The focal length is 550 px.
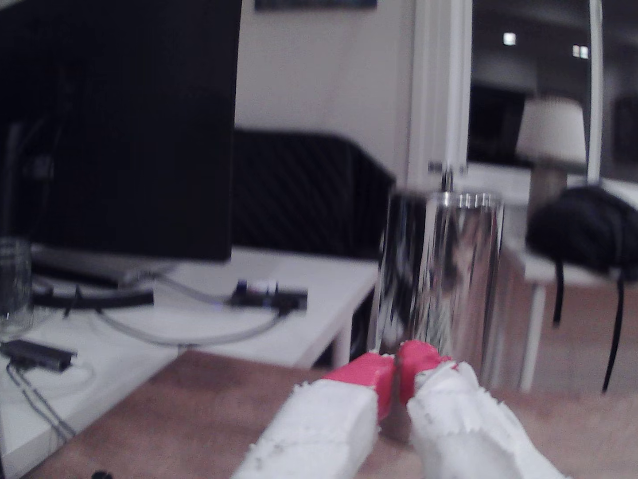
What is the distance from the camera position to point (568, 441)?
41.1 cm

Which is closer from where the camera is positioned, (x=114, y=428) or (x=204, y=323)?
(x=114, y=428)

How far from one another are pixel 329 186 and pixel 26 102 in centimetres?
58.7

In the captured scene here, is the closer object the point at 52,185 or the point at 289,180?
the point at 52,185

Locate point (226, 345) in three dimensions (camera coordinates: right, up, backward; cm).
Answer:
(-11.1, -12.5, -63.1)

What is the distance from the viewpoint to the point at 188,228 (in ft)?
2.077

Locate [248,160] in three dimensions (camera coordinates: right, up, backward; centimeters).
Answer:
(-13.5, 15.2, -103.6)

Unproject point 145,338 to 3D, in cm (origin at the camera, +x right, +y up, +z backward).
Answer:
(-21.6, -12.1, -63.8)

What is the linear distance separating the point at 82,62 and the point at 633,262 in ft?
2.814

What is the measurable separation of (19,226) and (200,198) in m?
0.273

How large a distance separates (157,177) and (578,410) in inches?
21.24

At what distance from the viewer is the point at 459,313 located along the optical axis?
355 millimetres

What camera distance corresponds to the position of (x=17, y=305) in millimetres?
613

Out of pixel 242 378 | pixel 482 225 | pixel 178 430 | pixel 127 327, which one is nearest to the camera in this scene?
pixel 482 225

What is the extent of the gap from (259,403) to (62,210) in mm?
383

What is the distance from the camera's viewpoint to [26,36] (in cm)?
61.9

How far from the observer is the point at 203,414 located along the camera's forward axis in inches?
18.19

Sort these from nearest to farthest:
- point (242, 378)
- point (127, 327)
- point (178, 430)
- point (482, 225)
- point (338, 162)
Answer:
point (482, 225)
point (178, 430)
point (242, 378)
point (127, 327)
point (338, 162)

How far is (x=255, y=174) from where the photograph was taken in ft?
3.404

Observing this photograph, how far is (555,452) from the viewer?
394mm

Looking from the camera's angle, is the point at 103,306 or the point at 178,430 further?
the point at 103,306

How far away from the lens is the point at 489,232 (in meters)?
0.351

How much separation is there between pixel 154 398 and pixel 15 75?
1.655ft
